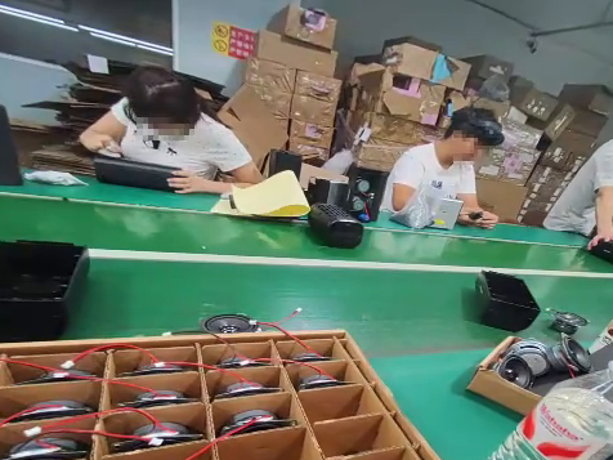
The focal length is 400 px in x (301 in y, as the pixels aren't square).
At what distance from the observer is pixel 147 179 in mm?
1537

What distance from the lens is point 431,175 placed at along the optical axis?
2099 millimetres

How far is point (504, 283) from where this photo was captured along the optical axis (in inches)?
31.66

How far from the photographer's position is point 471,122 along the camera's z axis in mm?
1916

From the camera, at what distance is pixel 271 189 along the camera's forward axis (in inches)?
55.17

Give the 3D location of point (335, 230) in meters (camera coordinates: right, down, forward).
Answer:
(0.076, 0.007, 1.031)

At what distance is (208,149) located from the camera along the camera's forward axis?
5.371ft

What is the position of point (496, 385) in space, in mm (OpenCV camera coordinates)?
(232, 247, 417)

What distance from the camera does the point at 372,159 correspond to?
462.7 cm

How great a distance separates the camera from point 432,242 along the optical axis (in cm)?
160.7

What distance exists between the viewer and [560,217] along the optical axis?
2.517 meters

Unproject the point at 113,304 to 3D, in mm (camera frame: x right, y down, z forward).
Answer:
(-311, 169, 705)
